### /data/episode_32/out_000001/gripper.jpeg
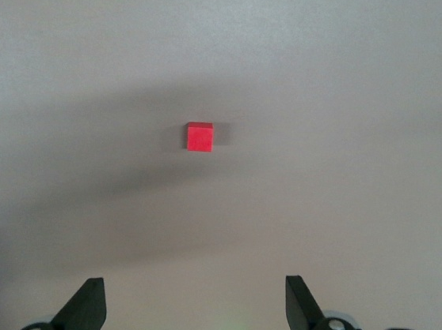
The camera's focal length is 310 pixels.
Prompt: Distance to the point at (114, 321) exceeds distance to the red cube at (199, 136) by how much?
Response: 145 mm

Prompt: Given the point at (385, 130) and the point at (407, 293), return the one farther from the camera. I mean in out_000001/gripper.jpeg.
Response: The point at (407, 293)

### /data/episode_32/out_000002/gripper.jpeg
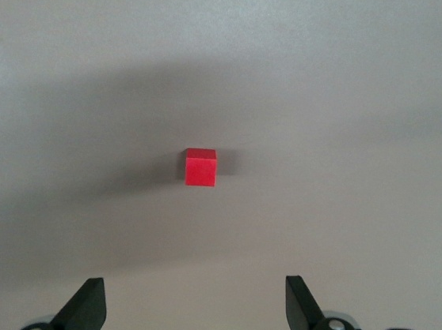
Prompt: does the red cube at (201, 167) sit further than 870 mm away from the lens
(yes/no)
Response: No

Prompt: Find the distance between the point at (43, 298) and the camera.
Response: 445 mm

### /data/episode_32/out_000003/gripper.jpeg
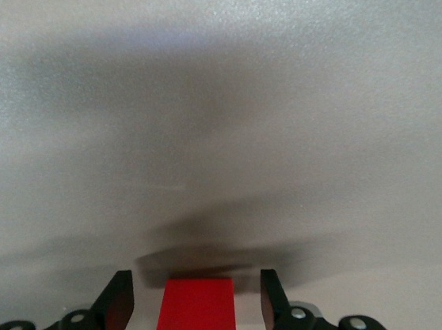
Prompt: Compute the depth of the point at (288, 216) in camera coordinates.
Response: 146 mm

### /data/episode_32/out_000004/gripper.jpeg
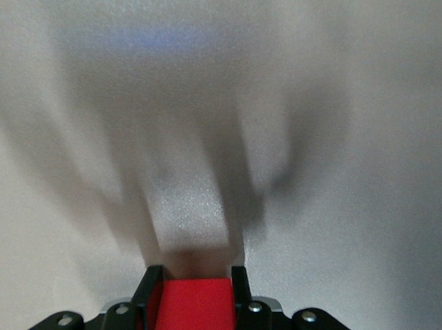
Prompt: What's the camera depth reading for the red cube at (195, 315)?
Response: 131 mm

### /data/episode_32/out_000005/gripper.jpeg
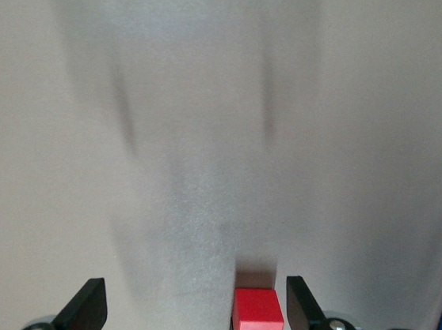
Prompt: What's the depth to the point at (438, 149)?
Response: 229 mm

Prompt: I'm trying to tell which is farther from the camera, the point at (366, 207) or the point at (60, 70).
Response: The point at (366, 207)

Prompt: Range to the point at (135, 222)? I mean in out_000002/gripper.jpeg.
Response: 408 mm

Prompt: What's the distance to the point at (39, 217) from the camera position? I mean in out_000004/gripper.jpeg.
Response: 138 mm

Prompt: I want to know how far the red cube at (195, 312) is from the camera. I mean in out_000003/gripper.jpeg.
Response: 140 mm

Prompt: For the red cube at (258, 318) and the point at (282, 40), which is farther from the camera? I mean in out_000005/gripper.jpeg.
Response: The red cube at (258, 318)

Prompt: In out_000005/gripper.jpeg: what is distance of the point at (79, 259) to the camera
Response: 240 mm

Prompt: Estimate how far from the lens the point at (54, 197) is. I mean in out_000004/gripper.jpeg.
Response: 134 mm

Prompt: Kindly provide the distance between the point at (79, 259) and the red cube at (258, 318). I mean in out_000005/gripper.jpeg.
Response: 147 mm

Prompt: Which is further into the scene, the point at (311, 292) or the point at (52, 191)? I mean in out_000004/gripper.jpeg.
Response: The point at (311, 292)

